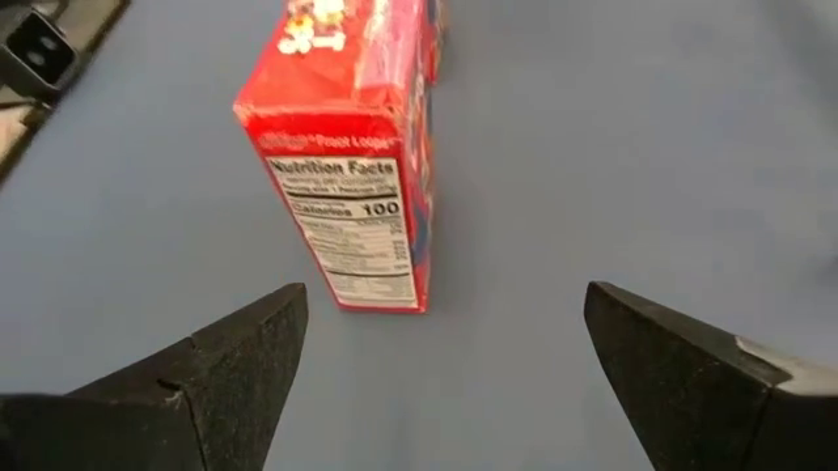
is the box at (330, 109) more right than the gripper fingers
no
wrist camera: gripper needs up or down to point at the box at (330, 109)? Use a full sentence.
The gripper, to aim squarely at the box at (330, 109), must move in the image up.
